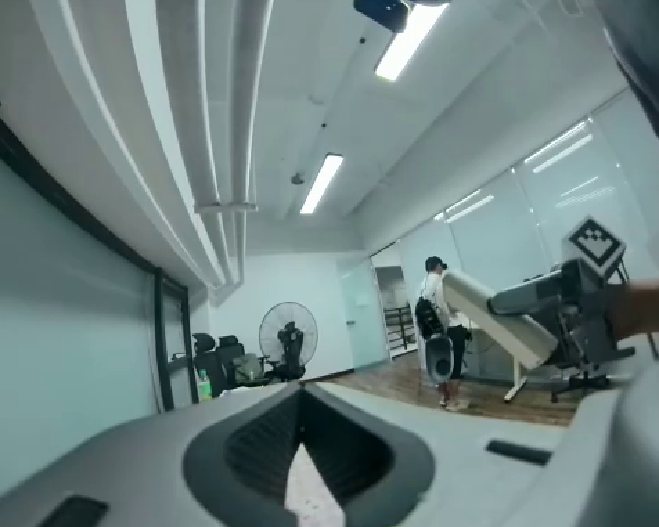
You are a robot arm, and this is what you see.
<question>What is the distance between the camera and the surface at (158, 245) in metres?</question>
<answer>1.06m</answer>
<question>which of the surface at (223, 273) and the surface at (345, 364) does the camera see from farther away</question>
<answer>The surface at (345, 364)</answer>
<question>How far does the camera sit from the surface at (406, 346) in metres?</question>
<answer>3.89m</answer>
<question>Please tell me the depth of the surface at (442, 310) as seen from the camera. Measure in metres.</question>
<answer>1.82m</answer>
